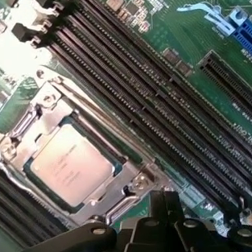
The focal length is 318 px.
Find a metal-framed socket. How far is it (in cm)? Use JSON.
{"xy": [10, 138], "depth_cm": 19.1}
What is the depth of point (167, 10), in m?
0.15
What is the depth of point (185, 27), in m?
0.15
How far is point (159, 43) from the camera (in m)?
0.16
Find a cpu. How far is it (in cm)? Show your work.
Position in the image: (72, 163)
Edges: (47, 145), (96, 189)
Apparent size = sqrt((96 - 47)^2 + (189 - 145)^2) = 66 px
Physical size ≈ 3.8 cm
Depth = focal length * physical size / apparent size = 318 * 3.8 / 66 = 18.3 cm
